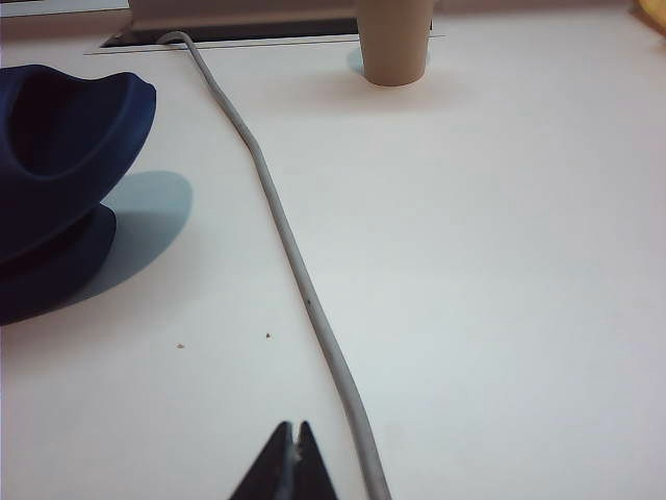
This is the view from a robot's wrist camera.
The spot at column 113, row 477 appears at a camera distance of 185 mm.
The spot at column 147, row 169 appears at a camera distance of 348 mm.
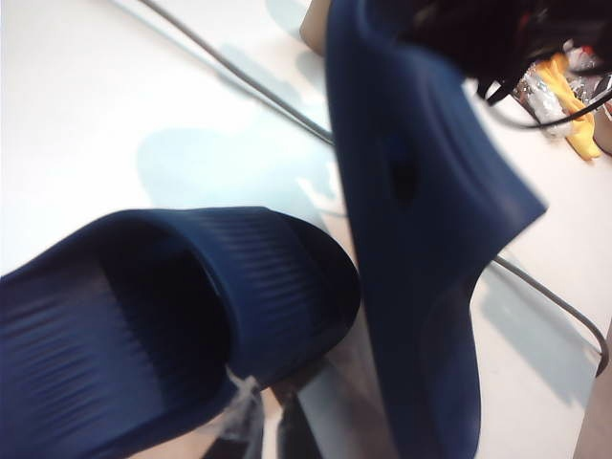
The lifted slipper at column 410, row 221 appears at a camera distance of 193 mm.
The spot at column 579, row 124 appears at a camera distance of 757 mm.
